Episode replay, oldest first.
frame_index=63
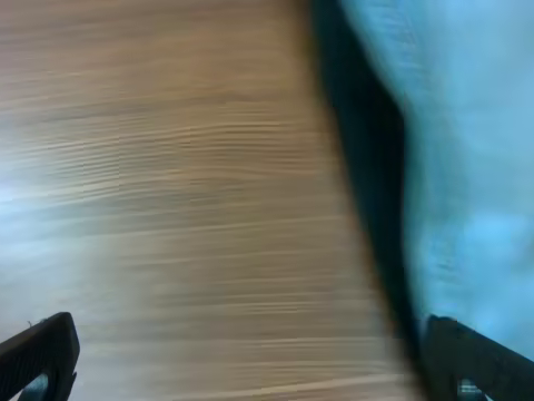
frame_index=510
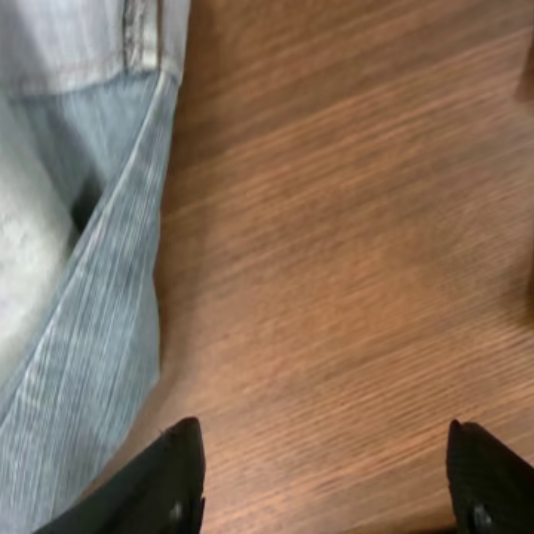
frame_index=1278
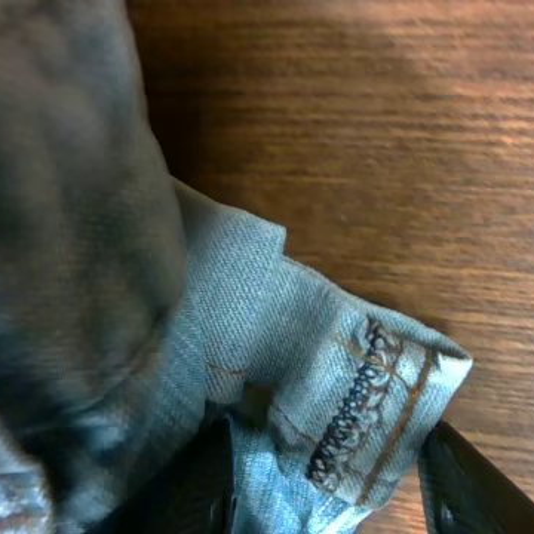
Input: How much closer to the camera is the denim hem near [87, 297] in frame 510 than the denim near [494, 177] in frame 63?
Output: 0.044 m
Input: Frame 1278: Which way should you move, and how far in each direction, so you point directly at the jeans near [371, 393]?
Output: 0.007 m right; 0.012 m up
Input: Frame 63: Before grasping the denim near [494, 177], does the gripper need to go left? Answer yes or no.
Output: No
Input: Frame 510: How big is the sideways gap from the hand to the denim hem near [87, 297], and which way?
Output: 0.087 m left
